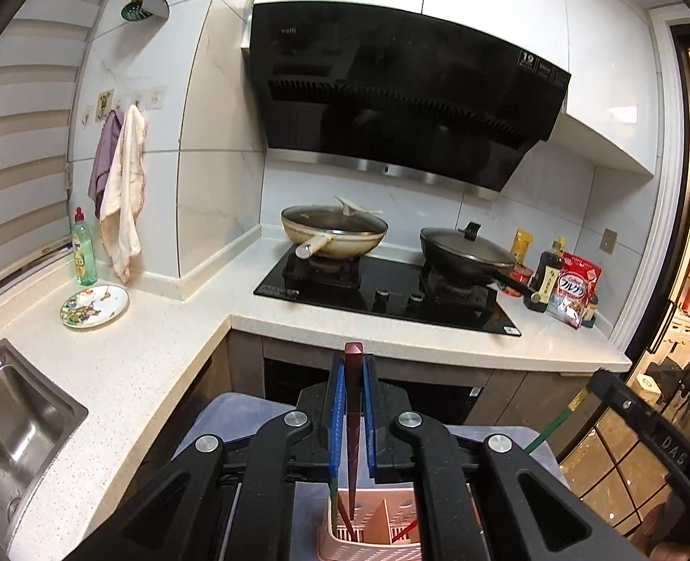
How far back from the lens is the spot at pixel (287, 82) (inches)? ~27.6 inches
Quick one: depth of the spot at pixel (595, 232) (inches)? ~36.6 inches
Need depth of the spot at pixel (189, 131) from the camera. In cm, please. ~51.8 centimetres
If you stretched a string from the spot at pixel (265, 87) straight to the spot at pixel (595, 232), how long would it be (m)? ~1.433 metres
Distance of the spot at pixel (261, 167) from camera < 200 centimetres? yes
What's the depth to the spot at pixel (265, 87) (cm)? ~72.8 centimetres
